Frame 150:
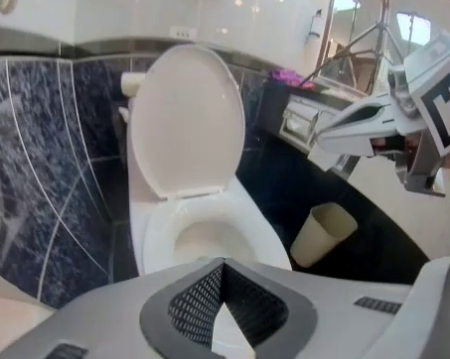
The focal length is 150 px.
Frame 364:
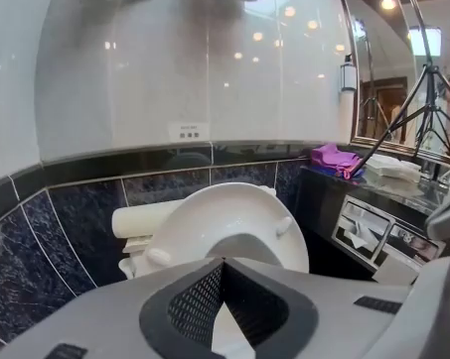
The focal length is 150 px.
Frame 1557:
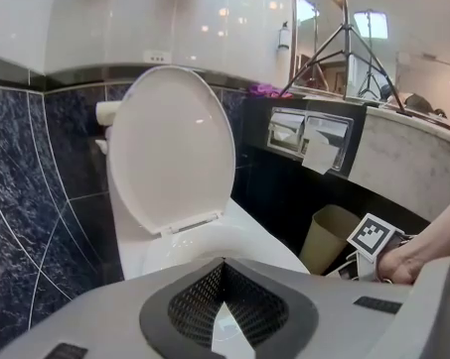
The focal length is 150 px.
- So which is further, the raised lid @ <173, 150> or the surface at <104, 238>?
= surface at <104, 238>
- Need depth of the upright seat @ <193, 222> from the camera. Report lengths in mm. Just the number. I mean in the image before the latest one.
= 214
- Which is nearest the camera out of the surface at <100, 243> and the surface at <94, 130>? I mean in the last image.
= surface at <94, 130>
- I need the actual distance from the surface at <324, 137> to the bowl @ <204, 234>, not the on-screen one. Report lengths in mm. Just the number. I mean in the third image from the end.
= 465
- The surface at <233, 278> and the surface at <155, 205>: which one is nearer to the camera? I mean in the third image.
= surface at <233, 278>
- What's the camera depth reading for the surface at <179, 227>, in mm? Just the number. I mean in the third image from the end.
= 413
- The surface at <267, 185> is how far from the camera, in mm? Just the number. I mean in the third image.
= 1051
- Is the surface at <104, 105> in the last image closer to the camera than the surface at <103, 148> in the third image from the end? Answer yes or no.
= yes
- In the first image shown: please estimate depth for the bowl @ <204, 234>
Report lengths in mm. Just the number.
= 506
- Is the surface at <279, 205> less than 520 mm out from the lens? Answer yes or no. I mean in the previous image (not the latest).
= yes
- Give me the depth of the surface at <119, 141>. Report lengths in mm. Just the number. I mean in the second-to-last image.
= 305
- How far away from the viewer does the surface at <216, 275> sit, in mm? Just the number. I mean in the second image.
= 90
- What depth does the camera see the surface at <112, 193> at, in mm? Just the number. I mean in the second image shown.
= 331
